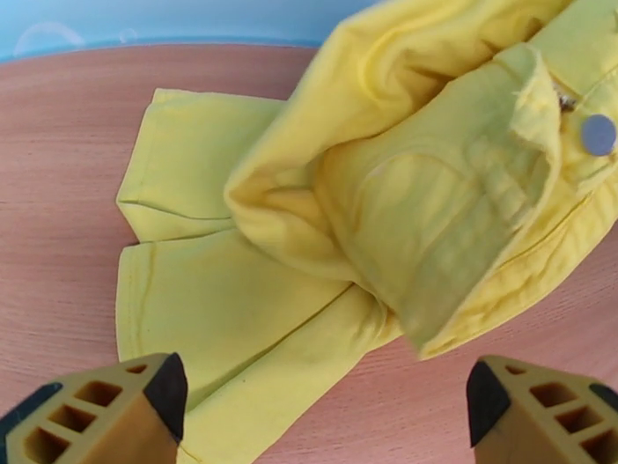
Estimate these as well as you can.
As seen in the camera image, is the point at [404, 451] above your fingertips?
No
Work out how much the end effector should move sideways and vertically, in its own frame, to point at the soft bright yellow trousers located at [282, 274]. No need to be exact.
2 inches left, 4 inches down
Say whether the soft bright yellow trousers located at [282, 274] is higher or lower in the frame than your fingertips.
Higher
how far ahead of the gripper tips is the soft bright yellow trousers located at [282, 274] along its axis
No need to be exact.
Around 7 inches
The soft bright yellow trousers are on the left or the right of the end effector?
Left
